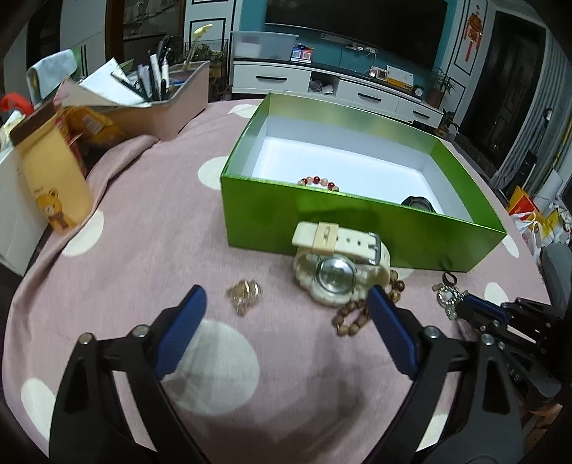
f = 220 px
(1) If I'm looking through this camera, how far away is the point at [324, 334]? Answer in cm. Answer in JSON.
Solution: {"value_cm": 14.3}
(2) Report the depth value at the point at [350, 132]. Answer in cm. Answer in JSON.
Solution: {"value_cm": 29.3}
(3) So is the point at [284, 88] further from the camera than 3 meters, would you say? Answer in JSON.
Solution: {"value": false}
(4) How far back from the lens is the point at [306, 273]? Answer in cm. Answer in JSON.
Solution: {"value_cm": 15.7}
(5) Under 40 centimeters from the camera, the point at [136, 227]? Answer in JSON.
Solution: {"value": true}
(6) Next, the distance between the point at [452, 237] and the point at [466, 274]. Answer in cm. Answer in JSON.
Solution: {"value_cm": 9.9}
